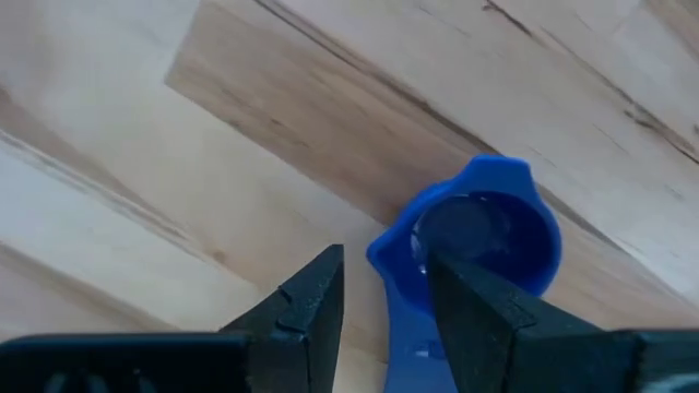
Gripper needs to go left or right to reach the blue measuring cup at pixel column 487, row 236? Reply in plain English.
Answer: To center on the blue measuring cup at pixel column 487, row 236, the arm must translate right.
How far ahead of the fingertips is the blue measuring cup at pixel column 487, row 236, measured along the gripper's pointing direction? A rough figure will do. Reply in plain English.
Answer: For the fingertips to be even with the blue measuring cup at pixel column 487, row 236, the arm must advance 2 cm.
